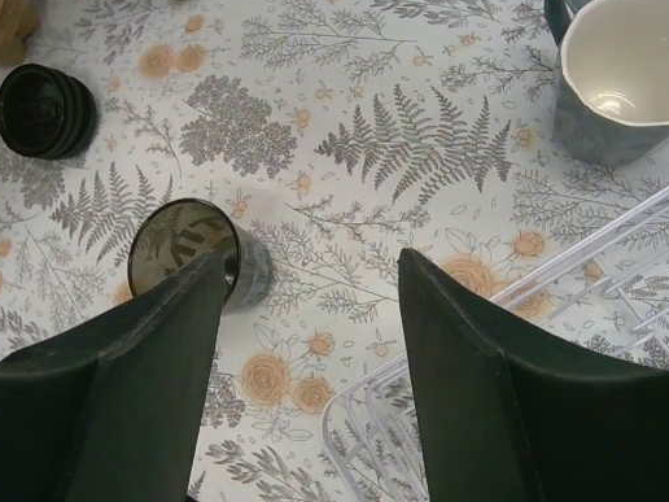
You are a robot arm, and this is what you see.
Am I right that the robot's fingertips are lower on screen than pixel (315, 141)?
yes
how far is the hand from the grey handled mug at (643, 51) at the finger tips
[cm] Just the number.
26.5
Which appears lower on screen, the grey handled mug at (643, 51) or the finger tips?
the finger tips
